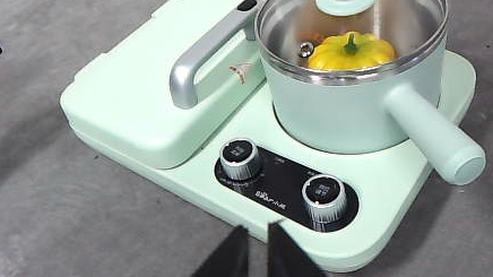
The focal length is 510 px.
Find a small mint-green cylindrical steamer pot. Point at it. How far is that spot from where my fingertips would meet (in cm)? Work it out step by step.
Where the fingertips would meet: pixel (259, 241), depth ≈ 12.3 cm
Small mint-green cylindrical steamer pot: pixel (357, 110), depth ≈ 39.6 cm
Ahead = object depth - fingertip depth = 39.6 - 12.3 = 27.3 cm
Right of the fingertips ≈ 7.9 cm
Down from the fingertips ≈ -3.7 cm
Straight-line distance = √(ahead² + right² + down²) = √(27.3² + 7.9² + (-3.7)²) = 28.7 cm
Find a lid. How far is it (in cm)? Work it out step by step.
Position in the image: (386, 1)
Opposite edges: (257, 22), (444, 22)
Apparent span = 444 - 257 = 187 px
Physical span ≈ 15.2 cm
Distance from the camera = focal length · physical span / apparent span = 510 · 15.2 / 187 = 41.5 cm
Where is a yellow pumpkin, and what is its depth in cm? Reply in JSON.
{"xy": [353, 50], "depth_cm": 44.2}
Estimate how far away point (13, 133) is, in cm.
63.4
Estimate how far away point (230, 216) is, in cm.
42.9
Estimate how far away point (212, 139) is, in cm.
47.8
